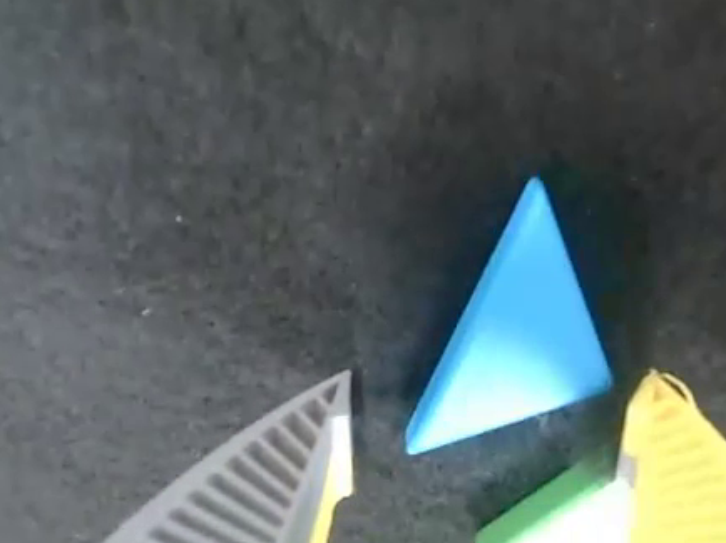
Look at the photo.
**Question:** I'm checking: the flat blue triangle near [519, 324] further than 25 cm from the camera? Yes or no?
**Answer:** no

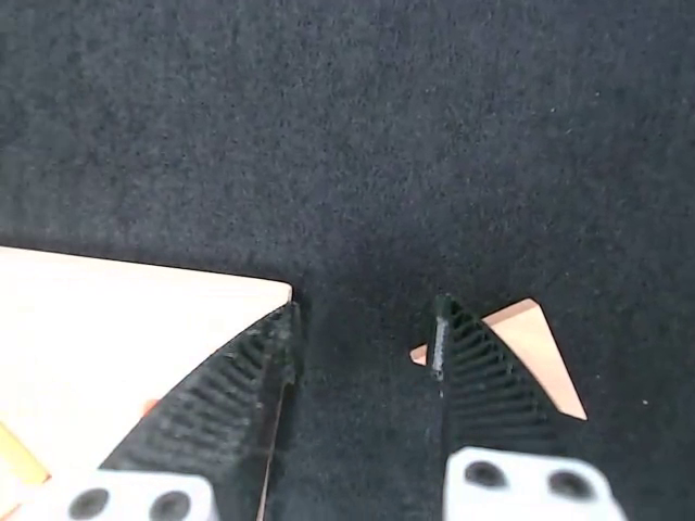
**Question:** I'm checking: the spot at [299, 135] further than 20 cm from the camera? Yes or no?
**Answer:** no

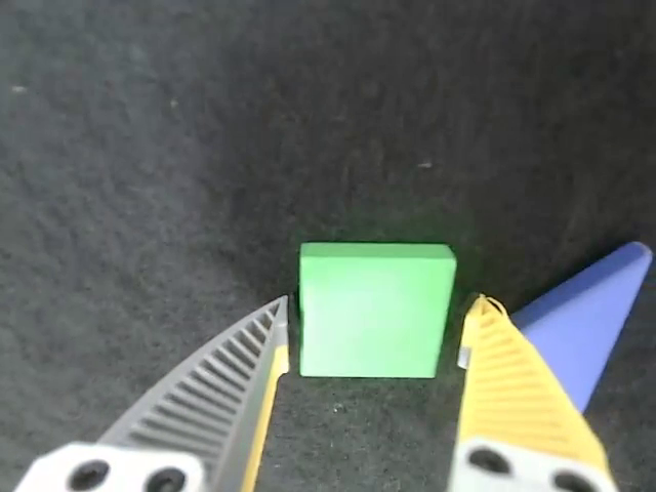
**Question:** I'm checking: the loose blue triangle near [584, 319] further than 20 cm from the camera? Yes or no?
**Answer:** no

